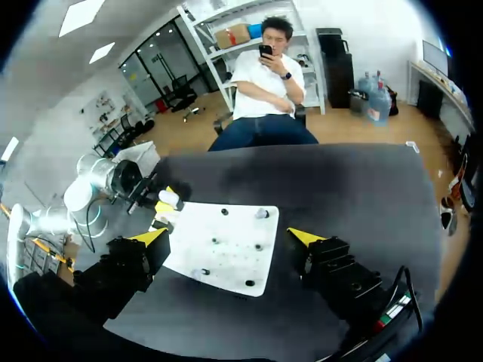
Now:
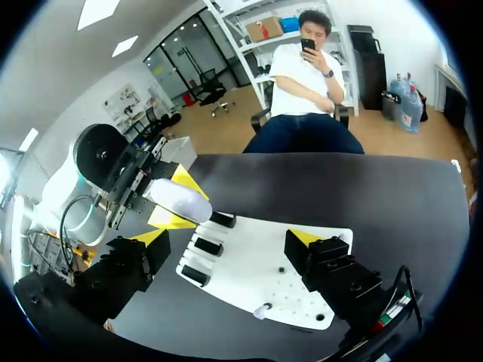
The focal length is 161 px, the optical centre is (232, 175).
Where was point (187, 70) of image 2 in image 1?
[161, 76]
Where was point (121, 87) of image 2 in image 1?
[97, 95]
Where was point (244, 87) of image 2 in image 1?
[214, 93]
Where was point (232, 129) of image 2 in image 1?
[202, 133]
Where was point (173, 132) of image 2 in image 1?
[146, 139]
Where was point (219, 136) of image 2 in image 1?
[189, 141]
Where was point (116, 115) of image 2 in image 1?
[92, 122]
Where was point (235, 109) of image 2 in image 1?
[205, 114]
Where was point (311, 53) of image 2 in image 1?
[268, 58]
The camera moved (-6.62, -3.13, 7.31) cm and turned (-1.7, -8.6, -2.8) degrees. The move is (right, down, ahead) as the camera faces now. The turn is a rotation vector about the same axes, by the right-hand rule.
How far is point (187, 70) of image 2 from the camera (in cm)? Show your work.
In image 1: (161, 76)
Lens distortion: too large to triangulate
Depth by eye ≈ 326.2 cm
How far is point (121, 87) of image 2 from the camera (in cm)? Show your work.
In image 1: (97, 95)
Lens distortion: too large to triangulate
Depth by eye ≈ 285.2 cm
